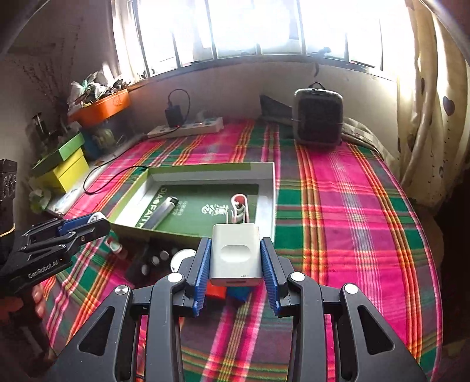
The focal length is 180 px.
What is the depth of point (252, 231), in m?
0.118
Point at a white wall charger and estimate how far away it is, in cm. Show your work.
Pixel: (235, 255)
Edges: (235, 223), (235, 286)
Size in the image = 286 - 223 = 63 px
Actual size ≈ 4.1 cm
Depth = focal length × actual size / size in the image = 180 × 4.1 / 63 = 11.7 cm
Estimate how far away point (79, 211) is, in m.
0.321
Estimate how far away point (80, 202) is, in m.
0.352
